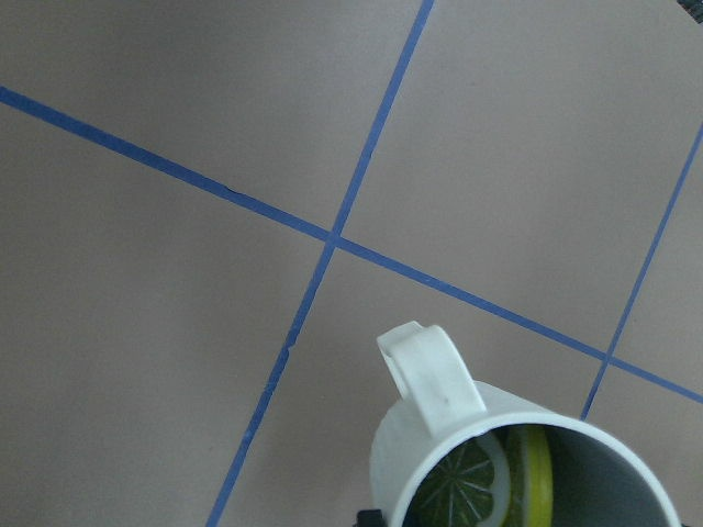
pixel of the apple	not in the image
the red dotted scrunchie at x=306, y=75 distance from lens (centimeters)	not in frame
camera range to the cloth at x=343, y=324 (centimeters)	not in this picture
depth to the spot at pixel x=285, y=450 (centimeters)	46.2
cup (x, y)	x=439, y=378
